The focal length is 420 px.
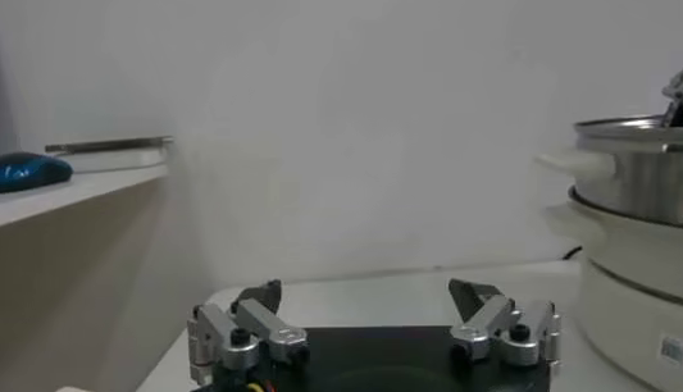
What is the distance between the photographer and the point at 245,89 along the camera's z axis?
63.3 cm

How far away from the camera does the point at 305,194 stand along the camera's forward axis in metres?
0.663

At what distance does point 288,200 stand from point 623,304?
0.455 m

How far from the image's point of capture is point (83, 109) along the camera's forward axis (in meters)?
0.642

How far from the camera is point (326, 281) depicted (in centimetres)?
66.9

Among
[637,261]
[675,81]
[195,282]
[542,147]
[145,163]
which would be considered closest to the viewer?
[637,261]

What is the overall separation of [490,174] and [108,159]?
0.559 m

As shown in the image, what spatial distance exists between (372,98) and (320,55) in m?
0.098

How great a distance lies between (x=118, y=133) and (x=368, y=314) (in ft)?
1.525

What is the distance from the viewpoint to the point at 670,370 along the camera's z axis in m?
0.328

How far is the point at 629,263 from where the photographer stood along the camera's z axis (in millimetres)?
351

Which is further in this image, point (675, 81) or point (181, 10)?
point (181, 10)

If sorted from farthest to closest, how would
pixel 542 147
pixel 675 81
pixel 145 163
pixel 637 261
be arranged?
pixel 542 147
pixel 145 163
pixel 675 81
pixel 637 261

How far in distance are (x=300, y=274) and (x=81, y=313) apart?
1.236ft

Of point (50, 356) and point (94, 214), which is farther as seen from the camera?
point (50, 356)

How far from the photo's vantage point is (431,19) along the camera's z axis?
1.996ft

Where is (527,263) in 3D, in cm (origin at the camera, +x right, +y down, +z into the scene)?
(30.0, 10.8, 67.6)

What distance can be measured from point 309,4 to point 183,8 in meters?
0.185

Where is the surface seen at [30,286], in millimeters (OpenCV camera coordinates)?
(-517, 150, 699)

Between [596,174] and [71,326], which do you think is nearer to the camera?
[596,174]

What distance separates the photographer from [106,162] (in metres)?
0.582

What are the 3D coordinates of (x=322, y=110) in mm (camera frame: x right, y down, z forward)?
(-29, -129, 637)

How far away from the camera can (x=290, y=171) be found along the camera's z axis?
657 millimetres
